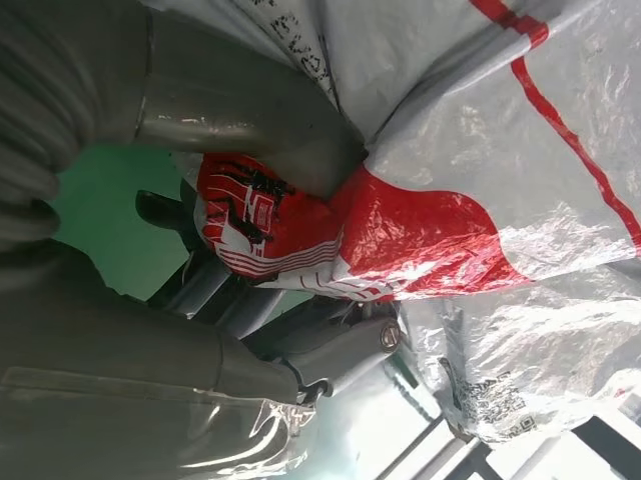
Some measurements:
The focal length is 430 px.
What distance separates the point at (x=91, y=219) from the camera? 0.281 m
Checking: how far is the point at (x=142, y=254) from my camera right now? 0.306 m
Find out if the point at (x=164, y=187) is farther than 0.6 m from the camera no
What is the depth value of the point at (x=119, y=186)? 0.280 m
Give the depth of the point at (x=86, y=235) relative to the camera. 0.283 m
distance the point at (x=119, y=186) and the point at (x=142, y=254) 0.051 m
